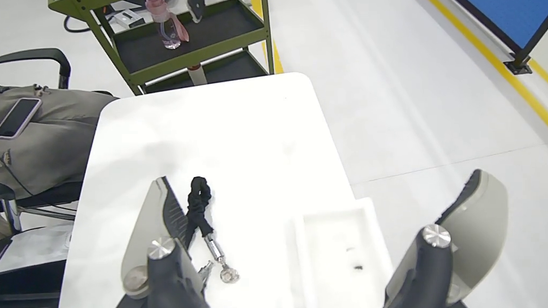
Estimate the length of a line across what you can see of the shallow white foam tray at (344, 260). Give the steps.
True size ≈ 16.0 cm
Edge pixels: (301, 275), (388, 252)
Apparent size = √((388 - 301)² + (275 - 252)²) = 90 px
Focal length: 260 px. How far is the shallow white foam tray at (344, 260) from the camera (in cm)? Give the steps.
Distance from the camera = focal length · true size / apparent size = 260 · 16.0 / 90 = 46.2 cm
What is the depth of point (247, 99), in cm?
71.6
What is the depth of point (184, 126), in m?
0.655
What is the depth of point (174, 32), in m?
1.153
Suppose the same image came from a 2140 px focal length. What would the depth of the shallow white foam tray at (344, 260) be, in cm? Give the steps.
Distance from the camera = focal length · true size / apparent size = 2140 · 16.0 / 90 = 380.4 cm
